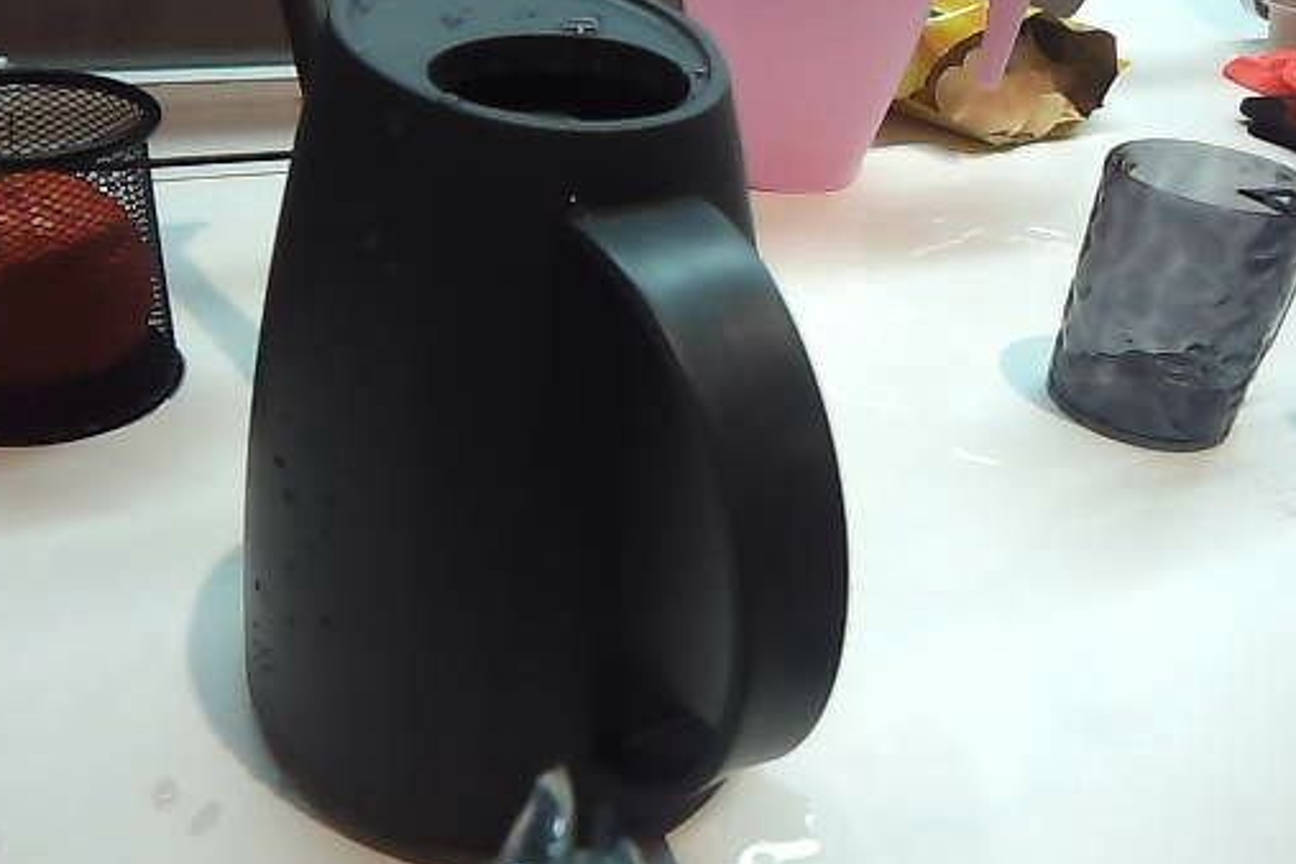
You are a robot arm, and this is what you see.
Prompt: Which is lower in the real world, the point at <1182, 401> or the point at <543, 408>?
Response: the point at <1182, 401>

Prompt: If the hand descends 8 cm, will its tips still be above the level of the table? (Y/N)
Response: Y

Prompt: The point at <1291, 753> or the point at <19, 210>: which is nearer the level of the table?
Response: the point at <1291, 753>

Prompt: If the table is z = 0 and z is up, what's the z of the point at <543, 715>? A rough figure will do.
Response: 5 cm

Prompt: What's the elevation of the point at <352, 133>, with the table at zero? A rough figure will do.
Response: 16 cm

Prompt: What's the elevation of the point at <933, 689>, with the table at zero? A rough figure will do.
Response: 0 cm

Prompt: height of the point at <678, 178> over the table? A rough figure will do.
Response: 15 cm

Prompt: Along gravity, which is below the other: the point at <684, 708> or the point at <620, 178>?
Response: the point at <684, 708>

